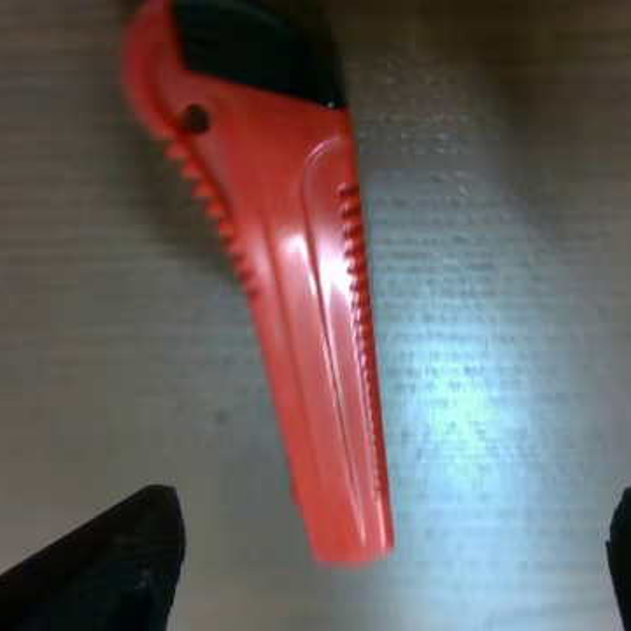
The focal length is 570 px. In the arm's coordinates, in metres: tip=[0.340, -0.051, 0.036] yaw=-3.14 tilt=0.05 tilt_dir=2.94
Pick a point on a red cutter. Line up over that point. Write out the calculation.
Red cutter: at (233, 88)
Where the gripper would land: (379, 391)
Gap right in the image ≈ -0.024 m
Gap up in the image ≈ 0.064 m
Image right, in the arm's axes = (cos(yaw), sin(yaw)) = (cos(-3.14), sin(-3.14)) = (-1.000, -0.002)
Image up, in the arm's axes = (-sin(yaw), cos(yaw)) = (0.002, -1.000)
Move = gap right × image right + gap up × image up = -0.024 × (-1.000, -0.002) + 0.064 × (0.002, -1.000) = (0.024, -0.064) m
Target = tip + move = (0.340, -0.051) + (0.024, -0.064) = (0.364, -0.115) m
Length of the move = √(0.024² + (-0.064)²) = 0.068 m
Lined up to begin with (within 0.02 m)? 0.068 ≥ 0.02, so no
